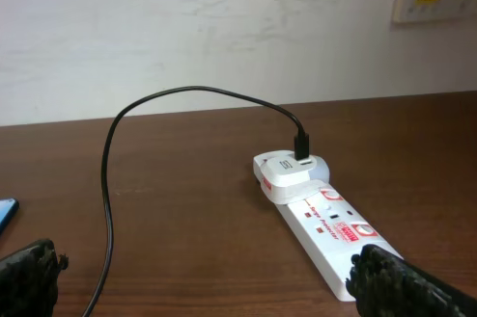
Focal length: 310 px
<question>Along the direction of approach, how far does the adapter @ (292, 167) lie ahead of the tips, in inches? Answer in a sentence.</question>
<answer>The gripper's remaining advance to be level with the adapter @ (292, 167) is 8.4 inches.</answer>
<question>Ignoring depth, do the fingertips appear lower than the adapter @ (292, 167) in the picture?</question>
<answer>Yes.</answer>
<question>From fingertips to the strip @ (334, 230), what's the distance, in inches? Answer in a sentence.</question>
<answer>The separation between the fingertips and the strip @ (334, 230) measures 9.0 inches.</answer>
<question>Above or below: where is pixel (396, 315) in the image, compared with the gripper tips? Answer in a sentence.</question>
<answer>Pixel (396, 315) appears below the gripper tips in the image.</answer>
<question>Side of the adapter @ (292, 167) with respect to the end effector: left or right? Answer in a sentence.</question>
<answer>The side of the gripper that the adapter @ (292, 167) is on is the right.</answer>
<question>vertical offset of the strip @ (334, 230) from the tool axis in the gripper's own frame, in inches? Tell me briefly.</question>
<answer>It's 4.8 inches down.</answer>
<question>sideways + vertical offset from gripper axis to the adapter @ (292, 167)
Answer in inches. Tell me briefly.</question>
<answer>Shift 3.3 inches to the right and 3.4 inches down.</answer>
